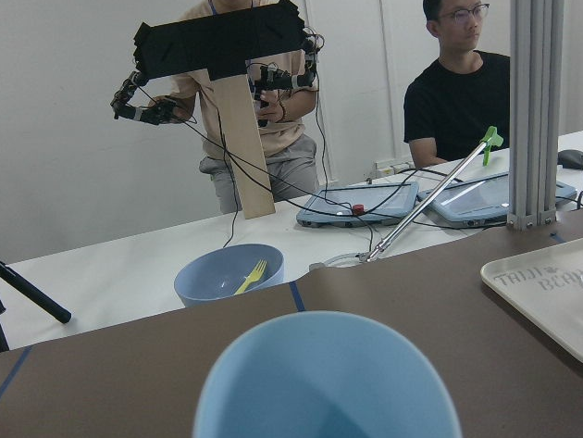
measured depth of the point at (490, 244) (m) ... 0.7
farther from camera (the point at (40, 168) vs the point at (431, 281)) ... point at (40, 168)
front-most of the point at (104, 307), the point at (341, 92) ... point at (104, 307)
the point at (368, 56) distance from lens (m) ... 2.4
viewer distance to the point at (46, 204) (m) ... 2.3
